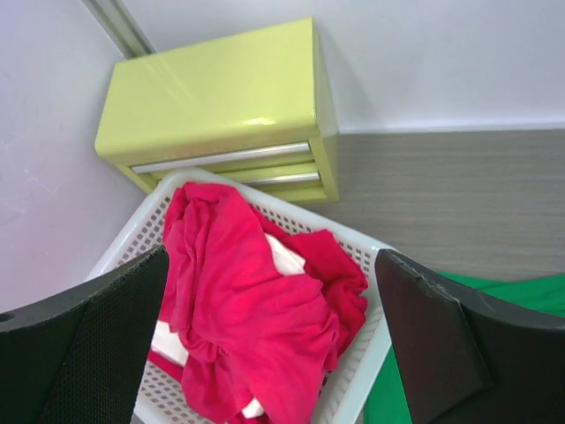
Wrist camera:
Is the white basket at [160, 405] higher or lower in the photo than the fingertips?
Lower.
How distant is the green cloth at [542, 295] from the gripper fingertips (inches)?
14.7 inches.
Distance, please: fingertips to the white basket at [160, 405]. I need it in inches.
11.7 inches.
